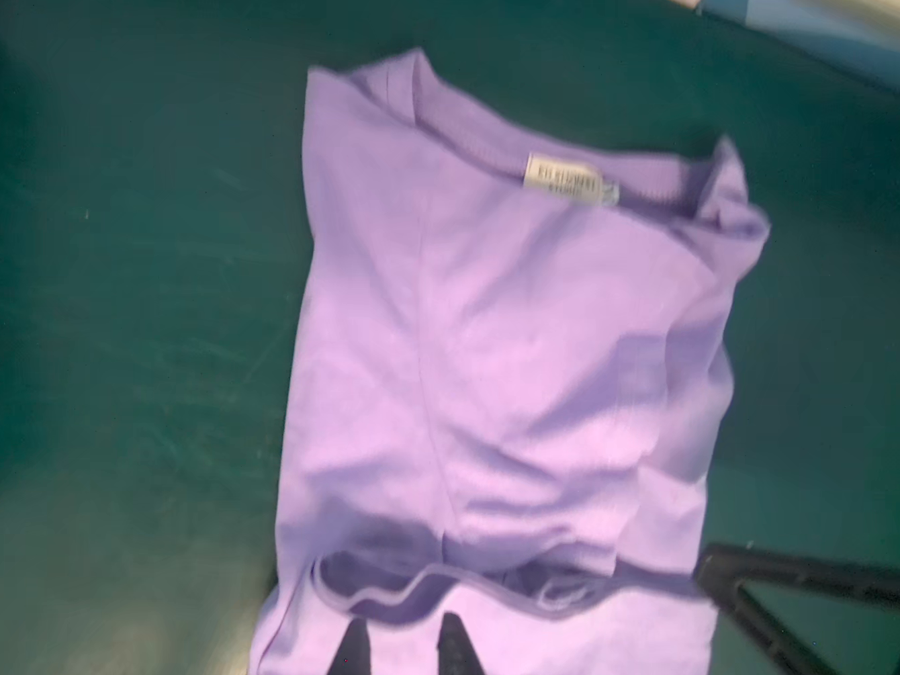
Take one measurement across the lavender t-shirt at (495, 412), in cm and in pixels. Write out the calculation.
Real size: about 20.3 cm
Edges: (290, 389), (714, 438)
Apparent size = sqrt((714 - 290)^2 + (438 - 389)^2) = 427 px
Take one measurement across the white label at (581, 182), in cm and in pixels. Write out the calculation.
Real size: about 4.8 cm
Edges: (525, 170), (619, 191)
Apparent size = sqrt((619 - 525)^2 + (191 - 170)^2) = 96 px
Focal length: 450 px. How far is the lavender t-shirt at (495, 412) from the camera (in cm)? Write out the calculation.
Depth = focal length * real size / apparent size = 450 * 20.3 / 427 = 21.4 cm
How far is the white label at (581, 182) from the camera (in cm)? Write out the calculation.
Depth = focal length * real size / apparent size = 450 * 4.8 / 96 = 22.5 cm
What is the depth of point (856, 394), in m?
0.245
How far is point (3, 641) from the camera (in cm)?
19.7
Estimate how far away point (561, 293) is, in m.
0.215
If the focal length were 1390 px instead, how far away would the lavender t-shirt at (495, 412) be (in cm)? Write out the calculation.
Depth = focal length * real size / apparent size = 1390 * 20.3 / 427 = 66.1 cm
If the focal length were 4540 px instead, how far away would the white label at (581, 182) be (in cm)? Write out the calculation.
Depth = focal length * real size / apparent size = 4540 * 4.8 / 96 = 227.0 cm
